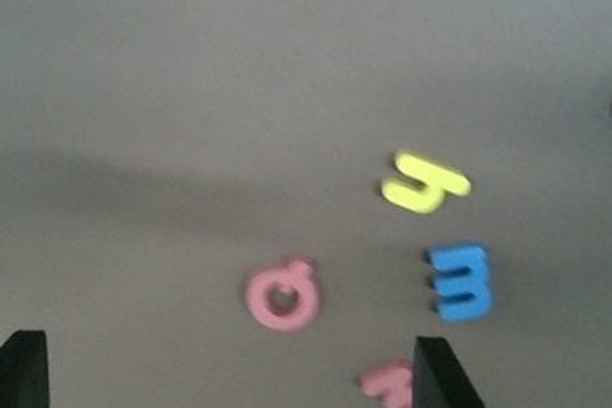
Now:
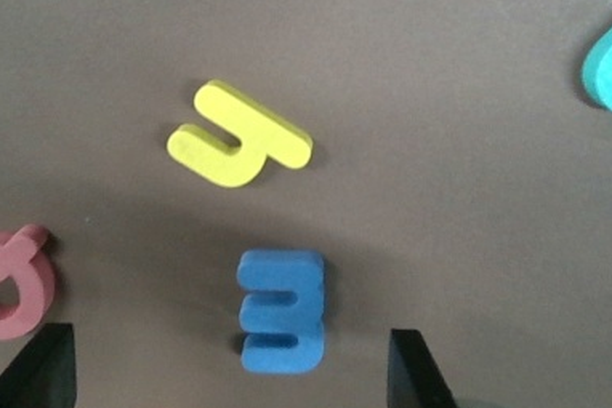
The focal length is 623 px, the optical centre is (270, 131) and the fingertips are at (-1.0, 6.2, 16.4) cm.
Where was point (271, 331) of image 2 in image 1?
[456, 293]
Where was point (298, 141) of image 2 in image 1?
[461, 178]
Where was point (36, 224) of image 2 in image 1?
[303, 255]
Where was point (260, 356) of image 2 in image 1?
[451, 309]
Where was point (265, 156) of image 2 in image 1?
[443, 190]
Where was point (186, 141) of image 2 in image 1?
[393, 188]
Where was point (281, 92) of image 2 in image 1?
[444, 151]
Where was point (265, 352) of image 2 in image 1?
[454, 307]
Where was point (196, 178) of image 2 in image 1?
[402, 210]
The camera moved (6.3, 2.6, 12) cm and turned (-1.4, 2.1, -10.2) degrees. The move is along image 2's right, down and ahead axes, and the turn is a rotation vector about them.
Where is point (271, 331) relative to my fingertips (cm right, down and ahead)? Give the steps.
In image 1: (456, 293)
Lens distortion: small
Without the rotation = (456, 293) rotated by (1.4, -2.1, 10.2) degrees = (401, 303)
Shift in x = 401 - 271 = 130 px
Pixels from centre = 401 - 270 = 131 px
Depth = (focal length × move right - pixels from centre × move ahead) / shift = (623 × 6.3 - 131 × 12) / 130 = (3924.9 - 1572) / 130 = 2352.9 / 130 = 18.1 cm
Right of the camera = (x - centre x) × depth / focal length = (271 - 270) × 18.1 / 623 = 0.0 cm
Down from the camera = (y - centre y) × depth / focal length = (331 - 131) × 18.1 / 623 = 5.8 cm
From the fingertips = (right, down, depth) - fingertips = (0.0, 5.8, 18.1) - (-1.0, 6.2, 16.4) = (1.0, -0.4, 1.7) cm
If I closed now, would that point be between the fingertips? no
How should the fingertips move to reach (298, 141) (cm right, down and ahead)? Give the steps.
In image 1: (461, 178)
Lens distortion: small
Without the rotation = (461, 178) rotated by (1.4, -2.1, 10.2) degrees = (426, 193)
Shift in x = 426 - 298 = 128 px
Pixels from centre = 426 - 270 = 156 px
Depth = (focal length × move right - pixels from centre × move ahead) / shift = (623 × 6.3 - 156 × 12) / 128 = (3924.9 - 1872) / 128 = 2052.9 / 128 = 16.0 cm
Right of the camera = (x - centre x) × depth / focal length = (298 - 270) × 16.0 / 623 = 0.7 cm
Down from the camera = (y - centre y) × depth / focal length = (141 - 131) × 16.0 / 623 = 0.3 cm
From the fingertips = (right, down, depth) - fingertips = (0.7, 0.3, 16.0) - (-1.0, 6.2, 16.4) = (1.7, -5.9, -0.4) cm
If I closed now, would that point be between the fingertips? no
